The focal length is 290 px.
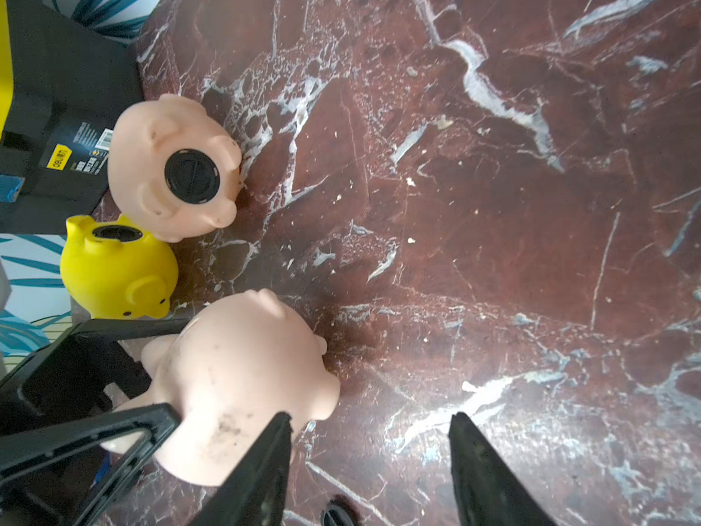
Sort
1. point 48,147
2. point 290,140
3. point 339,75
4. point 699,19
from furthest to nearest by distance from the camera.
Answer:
1. point 48,147
2. point 290,140
3. point 339,75
4. point 699,19

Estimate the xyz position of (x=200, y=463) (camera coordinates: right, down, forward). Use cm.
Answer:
(-8.3, 10.4, 17.2)

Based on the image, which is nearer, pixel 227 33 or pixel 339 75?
pixel 339 75

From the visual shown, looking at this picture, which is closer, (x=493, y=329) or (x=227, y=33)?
(x=493, y=329)

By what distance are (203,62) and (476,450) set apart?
1.479 ft

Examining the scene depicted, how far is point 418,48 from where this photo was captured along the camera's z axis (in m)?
0.213

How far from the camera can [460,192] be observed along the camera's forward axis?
196 mm

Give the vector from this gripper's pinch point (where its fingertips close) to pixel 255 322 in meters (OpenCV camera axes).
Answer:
(-0.064, -0.015, 0.091)

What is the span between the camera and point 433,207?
20.7 centimetres

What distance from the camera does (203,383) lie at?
0.170 meters

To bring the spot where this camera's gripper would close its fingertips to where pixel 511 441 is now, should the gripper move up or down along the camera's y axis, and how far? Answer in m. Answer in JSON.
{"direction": "down", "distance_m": 0.054}

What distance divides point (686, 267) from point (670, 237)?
0.015 meters

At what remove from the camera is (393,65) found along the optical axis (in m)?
0.224

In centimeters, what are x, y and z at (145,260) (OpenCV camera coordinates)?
(-22.6, -0.3, 34.3)

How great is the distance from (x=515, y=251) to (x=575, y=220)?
35 millimetres

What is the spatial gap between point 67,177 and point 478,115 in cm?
56.8

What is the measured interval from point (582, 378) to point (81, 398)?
0.317 meters

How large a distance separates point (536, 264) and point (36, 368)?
0.303m

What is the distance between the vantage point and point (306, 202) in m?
0.275

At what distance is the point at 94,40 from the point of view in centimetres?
42.0

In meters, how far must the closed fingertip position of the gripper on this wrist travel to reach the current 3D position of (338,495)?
0.210

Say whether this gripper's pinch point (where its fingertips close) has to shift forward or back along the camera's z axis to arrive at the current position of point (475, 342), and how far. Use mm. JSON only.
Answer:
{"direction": "forward", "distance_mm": 96}

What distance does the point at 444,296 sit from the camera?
0.665ft

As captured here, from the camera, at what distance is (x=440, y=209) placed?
0.204 metres

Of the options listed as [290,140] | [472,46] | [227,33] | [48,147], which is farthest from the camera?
[48,147]

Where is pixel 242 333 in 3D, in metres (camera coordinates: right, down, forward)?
(-0.063, 0.039, 0.180)

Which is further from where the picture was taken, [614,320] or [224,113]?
[224,113]
